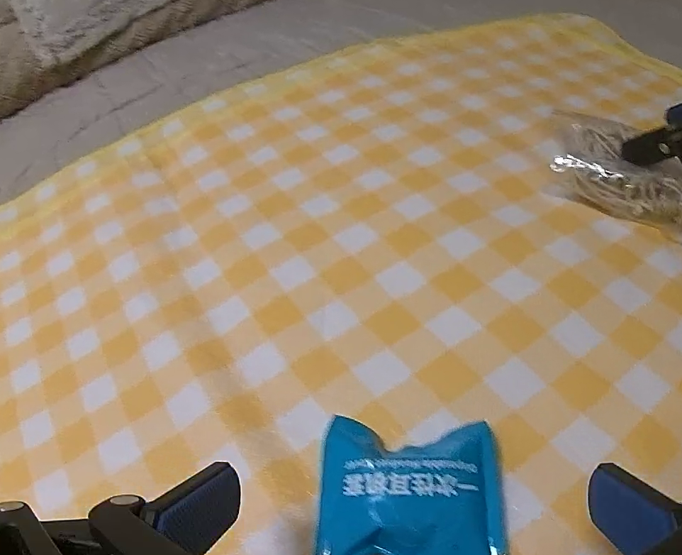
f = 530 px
Depth-wise, point (554,148) exceeds point (406,421) by 12.2 cm.
Ranking point (105,262) and point (669,527) by depth, the farther comes out as point (105,262).
Comparing point (226,387) and point (427,223), the more distant object is point (427,223).
From the viewpoint of this photo, point (449,232) is 27.0 cm away.
The Euclidean distance from point (105,262) to point (427,223) measures 19.1 cm.
Straight-line distance, point (669,527) to point (406,421): 12.3 cm.
